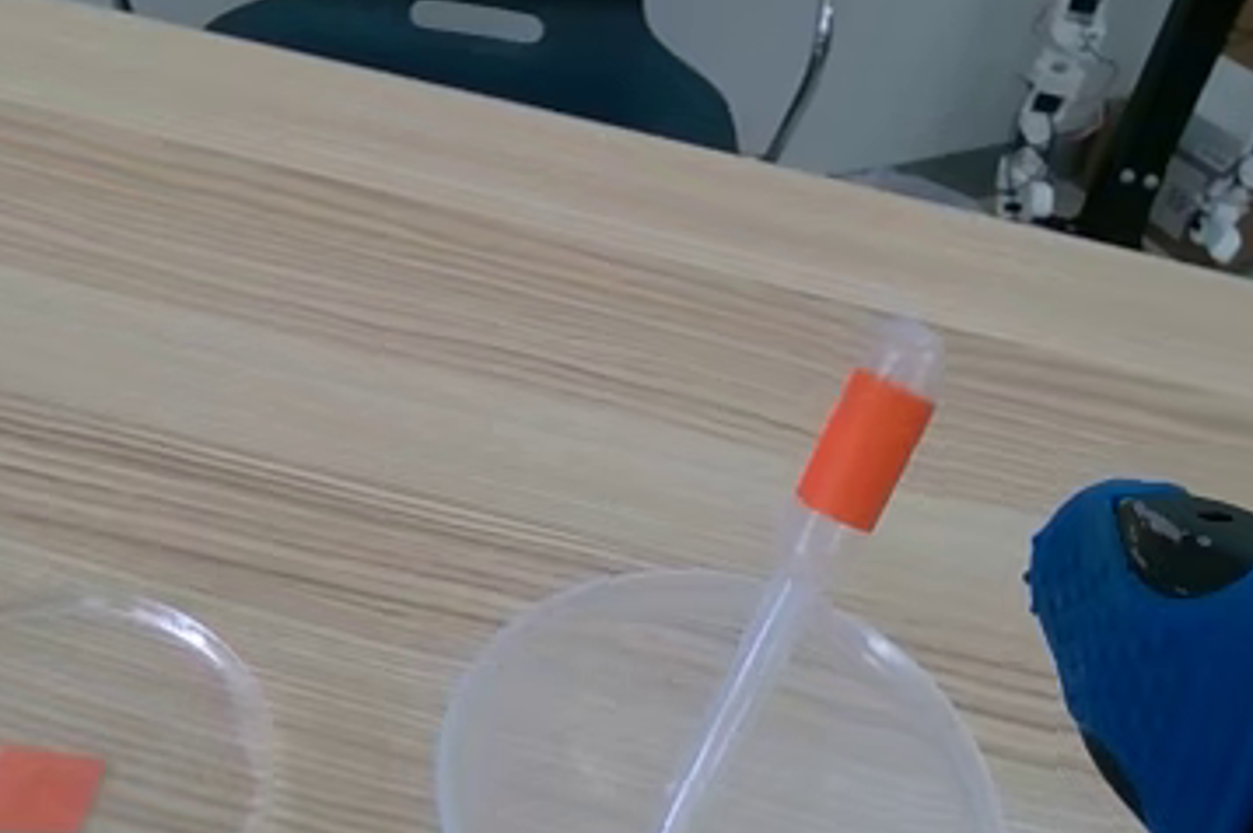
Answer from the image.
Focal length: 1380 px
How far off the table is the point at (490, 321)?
0.0 inches
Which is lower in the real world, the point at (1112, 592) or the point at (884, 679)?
the point at (884, 679)
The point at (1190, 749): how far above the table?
6.8 inches
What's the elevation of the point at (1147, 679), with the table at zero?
6.8 inches
